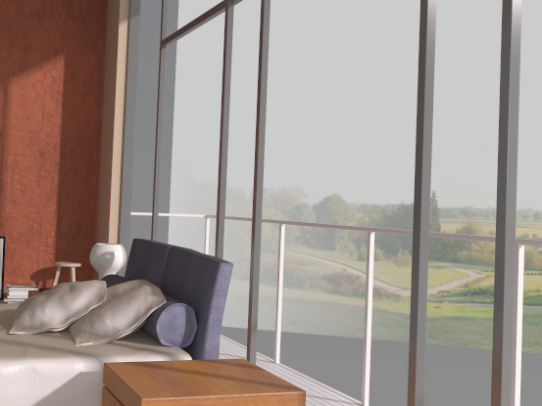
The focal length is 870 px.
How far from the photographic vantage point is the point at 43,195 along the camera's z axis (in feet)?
25.8

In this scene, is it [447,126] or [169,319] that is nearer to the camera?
[169,319]

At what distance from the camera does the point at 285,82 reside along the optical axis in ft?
81.4

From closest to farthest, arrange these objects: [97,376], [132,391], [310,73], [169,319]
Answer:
[132,391], [97,376], [169,319], [310,73]

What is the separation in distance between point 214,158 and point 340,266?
16.0 feet

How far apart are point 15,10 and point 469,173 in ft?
56.5

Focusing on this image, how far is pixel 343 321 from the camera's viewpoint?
24166 millimetres

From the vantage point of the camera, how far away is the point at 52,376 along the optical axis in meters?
3.34

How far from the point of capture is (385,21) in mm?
23920

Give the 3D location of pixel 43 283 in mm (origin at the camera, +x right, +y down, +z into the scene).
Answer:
(-2048, 722, 7886)

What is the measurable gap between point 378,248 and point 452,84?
490cm

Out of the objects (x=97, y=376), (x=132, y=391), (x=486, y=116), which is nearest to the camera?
(x=132, y=391)

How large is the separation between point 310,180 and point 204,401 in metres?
21.8

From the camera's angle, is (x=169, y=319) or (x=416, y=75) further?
(x=416, y=75)

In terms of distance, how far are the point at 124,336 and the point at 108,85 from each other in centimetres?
444

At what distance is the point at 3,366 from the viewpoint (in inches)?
129

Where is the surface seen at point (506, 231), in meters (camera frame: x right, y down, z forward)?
(0.70, 0.08, 2.59)

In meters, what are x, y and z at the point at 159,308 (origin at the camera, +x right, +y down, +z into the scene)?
(-0.48, 0.45, 3.77)

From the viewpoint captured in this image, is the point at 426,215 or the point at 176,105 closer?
the point at 426,215

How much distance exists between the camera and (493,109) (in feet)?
75.4

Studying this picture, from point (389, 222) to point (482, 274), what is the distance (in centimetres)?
282

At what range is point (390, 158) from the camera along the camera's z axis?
23822 millimetres

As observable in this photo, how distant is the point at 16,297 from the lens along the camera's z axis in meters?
7.28
